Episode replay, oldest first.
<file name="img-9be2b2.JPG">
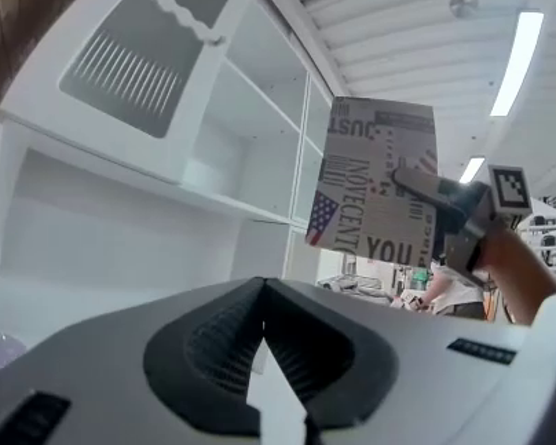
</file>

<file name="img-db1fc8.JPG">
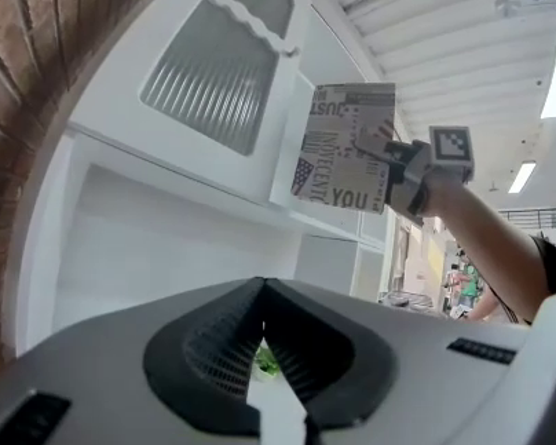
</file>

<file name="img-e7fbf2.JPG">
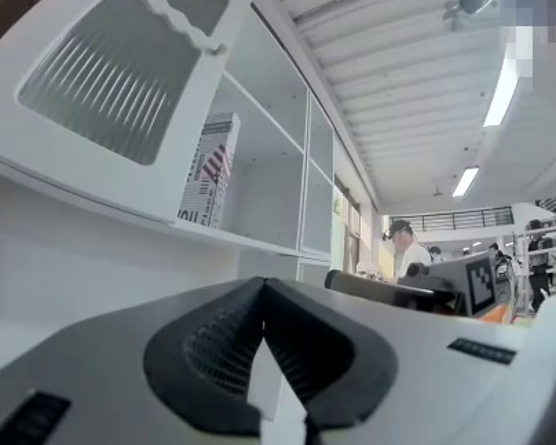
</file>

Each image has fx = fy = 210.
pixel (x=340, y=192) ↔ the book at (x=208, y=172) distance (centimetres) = 367.4
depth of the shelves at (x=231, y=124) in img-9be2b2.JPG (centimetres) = 67.5
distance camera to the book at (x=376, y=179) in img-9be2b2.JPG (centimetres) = 27.4
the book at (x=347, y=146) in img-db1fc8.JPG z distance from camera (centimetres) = 35.2
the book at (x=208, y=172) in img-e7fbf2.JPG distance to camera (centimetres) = 37.6
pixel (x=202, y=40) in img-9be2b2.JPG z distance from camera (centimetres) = 30.3
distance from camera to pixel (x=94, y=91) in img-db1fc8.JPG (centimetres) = 14.6
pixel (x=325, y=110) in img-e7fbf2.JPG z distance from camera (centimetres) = 190.5
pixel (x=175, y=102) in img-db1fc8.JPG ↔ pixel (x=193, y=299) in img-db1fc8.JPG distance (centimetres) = 24.6
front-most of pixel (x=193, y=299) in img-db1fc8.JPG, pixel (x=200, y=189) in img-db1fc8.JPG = pixel (x=193, y=299) in img-db1fc8.JPG
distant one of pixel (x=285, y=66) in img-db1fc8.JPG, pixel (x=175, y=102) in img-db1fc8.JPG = pixel (x=285, y=66) in img-db1fc8.JPG
